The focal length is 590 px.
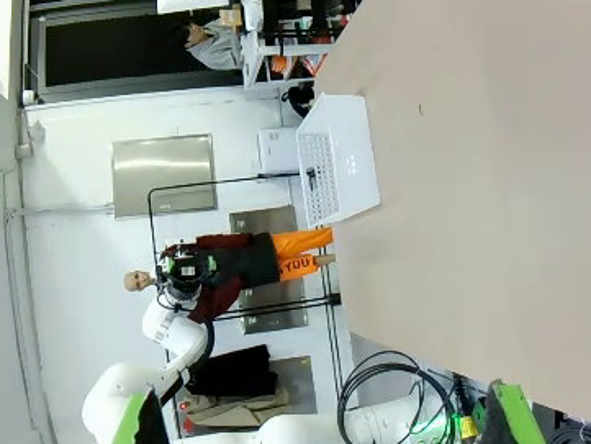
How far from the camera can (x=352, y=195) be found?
110.4 cm

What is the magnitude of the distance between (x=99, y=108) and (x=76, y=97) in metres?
0.20

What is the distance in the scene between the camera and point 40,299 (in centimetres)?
415.4

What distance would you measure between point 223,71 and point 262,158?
2.479ft

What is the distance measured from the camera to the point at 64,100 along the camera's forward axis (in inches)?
166.16

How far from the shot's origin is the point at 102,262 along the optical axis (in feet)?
13.96

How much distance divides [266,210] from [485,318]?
385.7 centimetres

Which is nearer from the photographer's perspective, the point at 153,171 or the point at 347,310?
the point at 347,310

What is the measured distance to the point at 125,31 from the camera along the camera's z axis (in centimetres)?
432.2

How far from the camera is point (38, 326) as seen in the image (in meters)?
4.14

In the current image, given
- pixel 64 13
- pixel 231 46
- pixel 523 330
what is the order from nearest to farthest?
1. pixel 523 330
2. pixel 231 46
3. pixel 64 13

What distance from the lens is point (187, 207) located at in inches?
172.55

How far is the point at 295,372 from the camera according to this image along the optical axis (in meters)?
4.39

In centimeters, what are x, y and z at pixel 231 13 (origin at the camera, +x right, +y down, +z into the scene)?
(-39.7, -126.2, 344.2)

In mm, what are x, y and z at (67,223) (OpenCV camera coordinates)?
(-1705, 11, 4220)

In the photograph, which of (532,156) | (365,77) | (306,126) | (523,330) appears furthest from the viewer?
(306,126)

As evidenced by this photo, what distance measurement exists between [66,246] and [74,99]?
111.2 centimetres

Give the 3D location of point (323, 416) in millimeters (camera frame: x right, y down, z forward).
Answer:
(52, 377, 1104)

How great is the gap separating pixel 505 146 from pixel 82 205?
4.08 metres

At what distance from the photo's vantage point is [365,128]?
40.15 inches

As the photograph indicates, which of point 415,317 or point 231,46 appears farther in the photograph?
point 231,46

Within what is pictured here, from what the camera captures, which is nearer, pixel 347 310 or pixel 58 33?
pixel 347 310

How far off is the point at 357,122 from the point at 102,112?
3.68m
